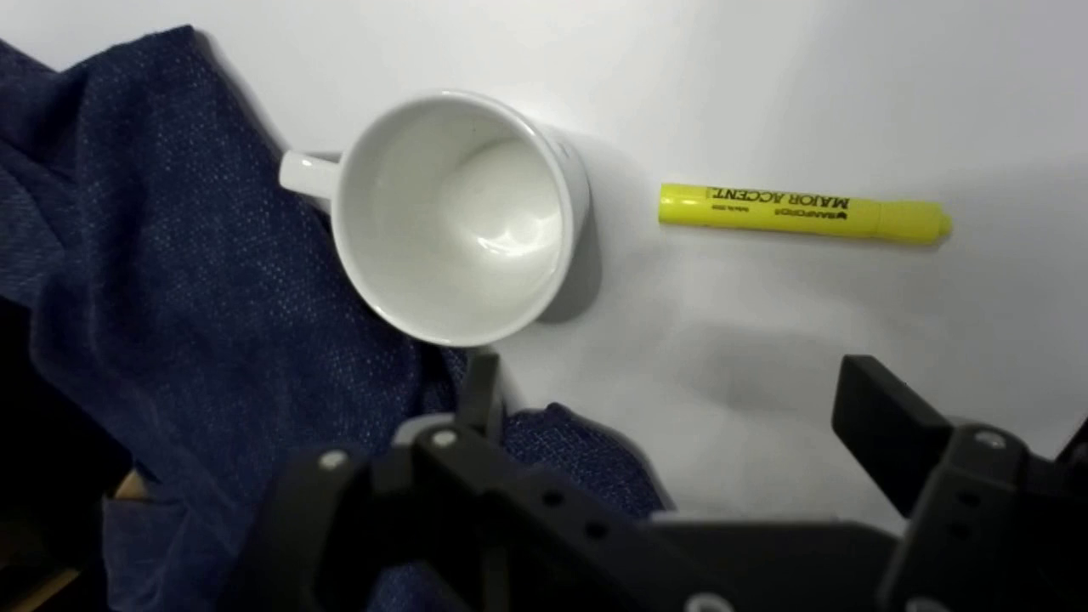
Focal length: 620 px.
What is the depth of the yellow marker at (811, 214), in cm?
25.7
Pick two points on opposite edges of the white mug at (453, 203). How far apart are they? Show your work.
Actual span ≈ 9.1 cm
Edge pixels: (388, 111), (536, 318)
Span in pixels = √((536 − 388)² + (318 − 111)²) = 254 px
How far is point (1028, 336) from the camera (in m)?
0.275
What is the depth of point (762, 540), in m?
0.091
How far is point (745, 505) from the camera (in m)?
0.329
